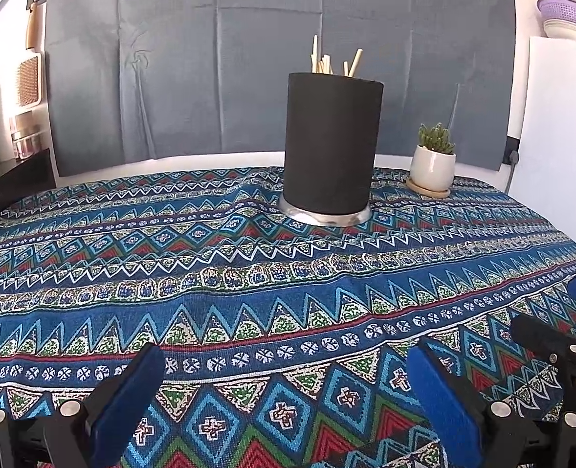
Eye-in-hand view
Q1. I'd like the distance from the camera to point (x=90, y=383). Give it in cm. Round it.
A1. Looks like 14 cm.

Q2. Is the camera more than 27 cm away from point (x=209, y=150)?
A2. Yes.

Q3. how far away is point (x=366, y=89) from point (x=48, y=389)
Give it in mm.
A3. Approximately 366 mm.

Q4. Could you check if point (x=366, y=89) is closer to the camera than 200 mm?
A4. No.

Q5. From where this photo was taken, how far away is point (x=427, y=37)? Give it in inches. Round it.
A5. Roughly 21 in.

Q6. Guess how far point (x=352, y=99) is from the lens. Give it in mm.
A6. It's about 278 mm away.

